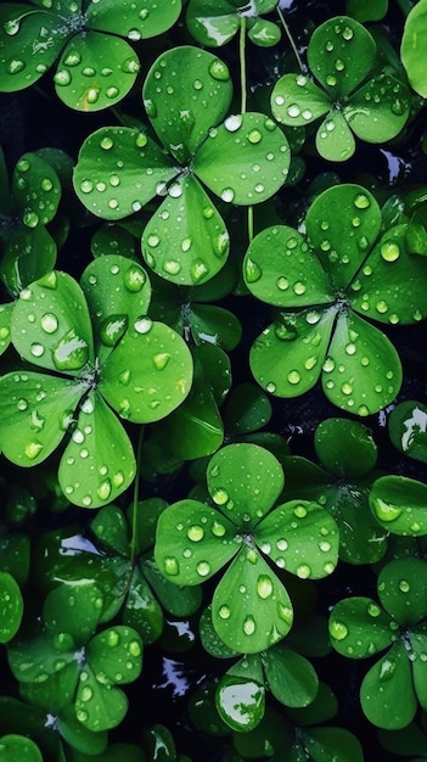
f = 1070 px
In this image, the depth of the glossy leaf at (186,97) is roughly 14.0 centimetres.
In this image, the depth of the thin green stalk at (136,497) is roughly 15.2 centimetres.
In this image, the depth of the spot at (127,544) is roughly 15.5 centimetres.
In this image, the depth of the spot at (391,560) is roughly 15.0 centimetres.
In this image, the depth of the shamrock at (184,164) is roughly 14.3 centimetres.
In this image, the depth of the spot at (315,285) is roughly 14.2 centimetres.
